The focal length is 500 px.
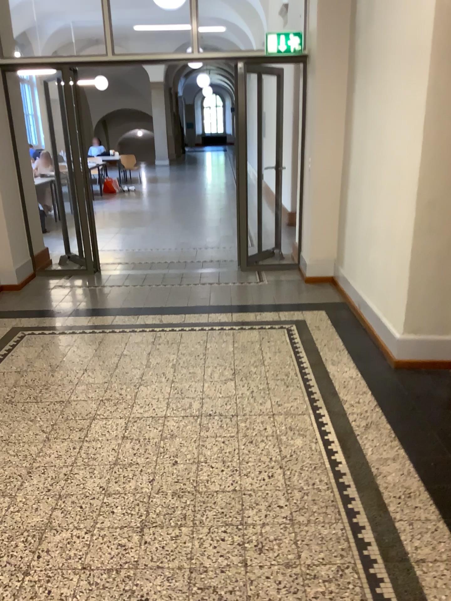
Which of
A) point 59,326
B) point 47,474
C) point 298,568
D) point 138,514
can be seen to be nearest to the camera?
point 298,568

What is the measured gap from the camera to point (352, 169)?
451 centimetres

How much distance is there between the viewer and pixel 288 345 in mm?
3682

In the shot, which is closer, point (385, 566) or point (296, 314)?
point (385, 566)

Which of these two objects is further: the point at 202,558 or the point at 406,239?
the point at 406,239

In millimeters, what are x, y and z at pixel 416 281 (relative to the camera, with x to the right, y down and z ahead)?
(1187, -76, 3100)

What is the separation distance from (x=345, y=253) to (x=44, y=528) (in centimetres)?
357

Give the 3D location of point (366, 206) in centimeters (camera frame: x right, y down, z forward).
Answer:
(113, -69, 397)

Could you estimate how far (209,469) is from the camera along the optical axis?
7.73 ft

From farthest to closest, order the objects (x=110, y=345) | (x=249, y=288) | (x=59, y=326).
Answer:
(x=249, y=288)
(x=59, y=326)
(x=110, y=345)

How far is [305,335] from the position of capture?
12.6 feet

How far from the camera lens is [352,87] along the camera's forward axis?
4.45m

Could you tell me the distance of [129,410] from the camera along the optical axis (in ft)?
9.39

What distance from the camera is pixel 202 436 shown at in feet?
8.57

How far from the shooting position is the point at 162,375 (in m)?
3.27

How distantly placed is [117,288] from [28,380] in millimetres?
1819

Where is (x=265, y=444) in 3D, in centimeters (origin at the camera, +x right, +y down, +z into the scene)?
(21, 76, 254)

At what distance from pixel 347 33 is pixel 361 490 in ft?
12.9

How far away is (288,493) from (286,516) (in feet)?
0.47

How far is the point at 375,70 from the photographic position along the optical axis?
3.68 metres

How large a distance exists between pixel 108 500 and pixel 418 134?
251 cm

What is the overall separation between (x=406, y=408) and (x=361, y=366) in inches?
21.6

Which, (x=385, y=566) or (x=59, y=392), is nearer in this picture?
(x=385, y=566)
